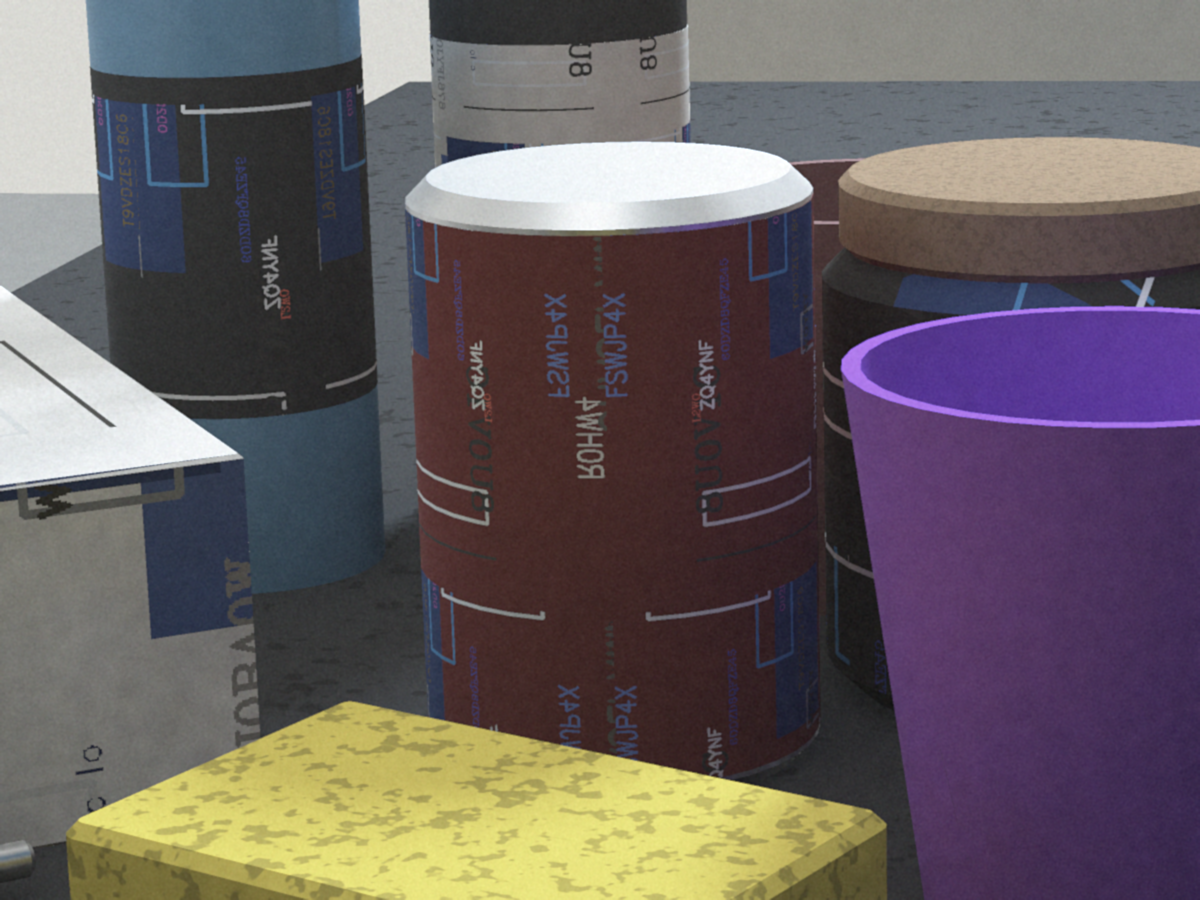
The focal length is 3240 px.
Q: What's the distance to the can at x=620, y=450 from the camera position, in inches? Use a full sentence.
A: The image puts the can at x=620, y=450 at a depth of 22.1 inches.
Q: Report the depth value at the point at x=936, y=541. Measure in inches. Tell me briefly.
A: The point at x=936, y=541 is at a depth of 19.3 inches.
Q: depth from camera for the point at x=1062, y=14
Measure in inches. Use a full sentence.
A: The point at x=1062, y=14 appears at a camera distance of 199.7 inches.
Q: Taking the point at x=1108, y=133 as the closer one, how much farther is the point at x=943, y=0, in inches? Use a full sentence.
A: Seen from the camera, the point at x=943, y=0 lies further off than the point at x=1108, y=133 by about 155.6 inches.
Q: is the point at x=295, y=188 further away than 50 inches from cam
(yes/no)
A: no
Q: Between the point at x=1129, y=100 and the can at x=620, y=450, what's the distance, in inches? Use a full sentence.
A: The real-world distance between the point at x=1129, y=100 and the can at x=620, y=450 is approximately 34.6 inches.
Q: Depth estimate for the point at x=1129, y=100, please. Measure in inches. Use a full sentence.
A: The distance between the lens and the point at x=1129, y=100 is 55.0 inches.
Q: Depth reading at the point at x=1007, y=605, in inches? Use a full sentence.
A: The point at x=1007, y=605 appears at a camera distance of 19.2 inches.
